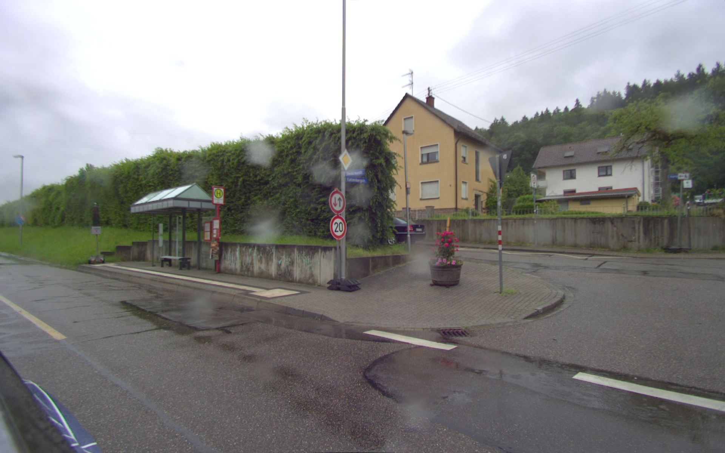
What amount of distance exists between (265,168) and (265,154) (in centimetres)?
53

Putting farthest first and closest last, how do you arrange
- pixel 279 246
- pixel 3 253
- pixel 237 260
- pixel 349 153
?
pixel 3 253 > pixel 237 260 > pixel 279 246 > pixel 349 153

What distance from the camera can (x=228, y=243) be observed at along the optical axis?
13.5 metres

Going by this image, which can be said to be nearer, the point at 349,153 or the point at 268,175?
the point at 349,153

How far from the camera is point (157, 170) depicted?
65.8 ft

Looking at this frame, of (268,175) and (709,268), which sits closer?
(709,268)

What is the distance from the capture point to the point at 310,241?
12430mm

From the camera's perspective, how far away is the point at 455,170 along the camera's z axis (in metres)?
27.9

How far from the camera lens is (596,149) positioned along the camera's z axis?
175ft

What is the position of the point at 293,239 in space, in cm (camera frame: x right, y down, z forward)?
(-217, 49, 1299)

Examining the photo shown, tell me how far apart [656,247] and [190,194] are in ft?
57.2

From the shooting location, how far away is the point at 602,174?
5104 cm

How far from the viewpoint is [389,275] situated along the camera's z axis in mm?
10767

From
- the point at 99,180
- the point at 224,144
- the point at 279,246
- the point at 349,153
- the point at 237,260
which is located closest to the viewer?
the point at 349,153

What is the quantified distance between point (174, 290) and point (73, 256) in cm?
1392

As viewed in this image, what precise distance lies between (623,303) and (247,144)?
44.2ft

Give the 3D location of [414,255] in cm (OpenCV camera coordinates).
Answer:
(191, 97, 1260)

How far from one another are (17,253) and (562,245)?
36.7m

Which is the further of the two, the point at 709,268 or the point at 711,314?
the point at 709,268

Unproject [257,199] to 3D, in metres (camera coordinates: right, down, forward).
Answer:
(-4.09, -1.04, 15.49)

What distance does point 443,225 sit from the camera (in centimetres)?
1965

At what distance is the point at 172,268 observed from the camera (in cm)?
1605

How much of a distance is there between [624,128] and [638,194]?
92.5 feet
